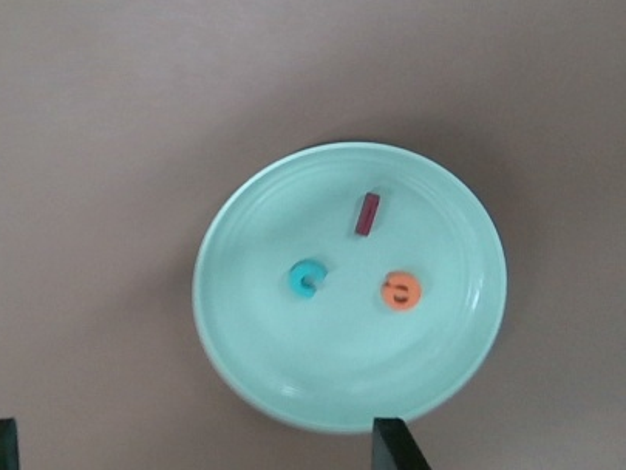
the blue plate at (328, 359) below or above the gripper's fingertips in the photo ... Above
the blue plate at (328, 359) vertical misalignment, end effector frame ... Down 6.6cm
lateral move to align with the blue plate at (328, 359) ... Right 7.4cm
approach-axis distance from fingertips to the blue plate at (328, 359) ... 24.2cm
